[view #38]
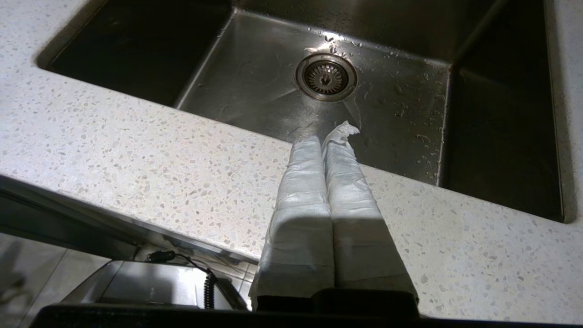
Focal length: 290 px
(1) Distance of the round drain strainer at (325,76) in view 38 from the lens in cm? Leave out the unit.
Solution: 60.1
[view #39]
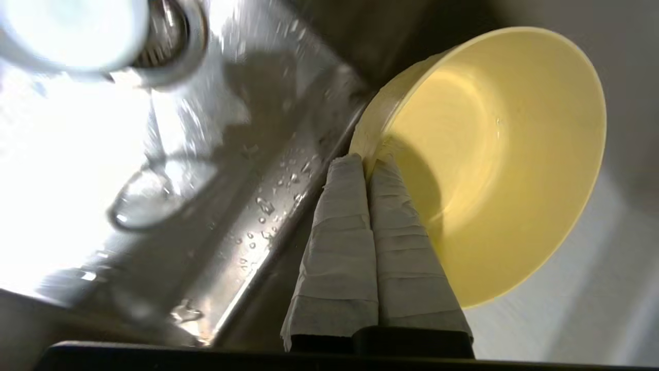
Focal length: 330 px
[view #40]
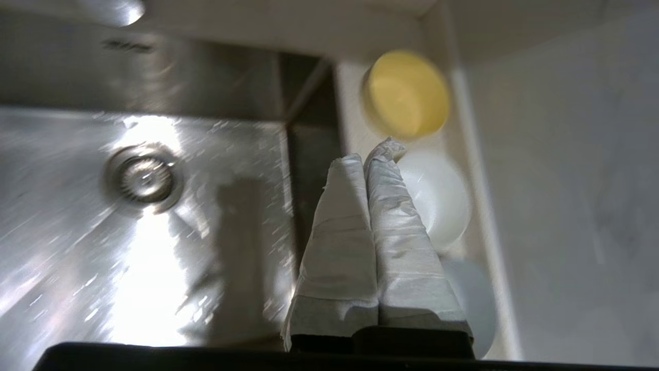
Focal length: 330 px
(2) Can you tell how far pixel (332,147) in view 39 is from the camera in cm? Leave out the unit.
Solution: 42.3
